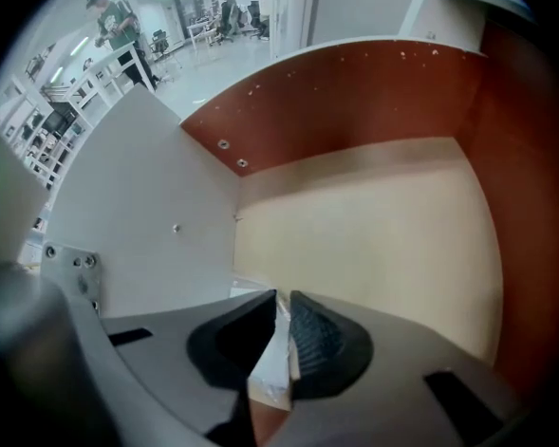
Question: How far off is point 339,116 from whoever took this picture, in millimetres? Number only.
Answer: 95

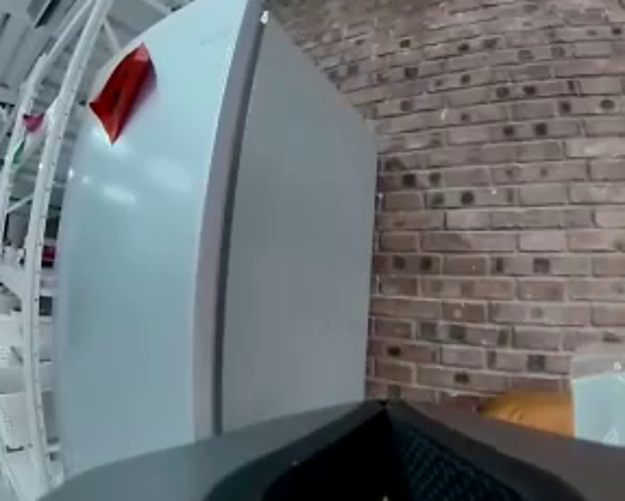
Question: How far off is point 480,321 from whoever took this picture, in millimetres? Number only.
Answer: 735

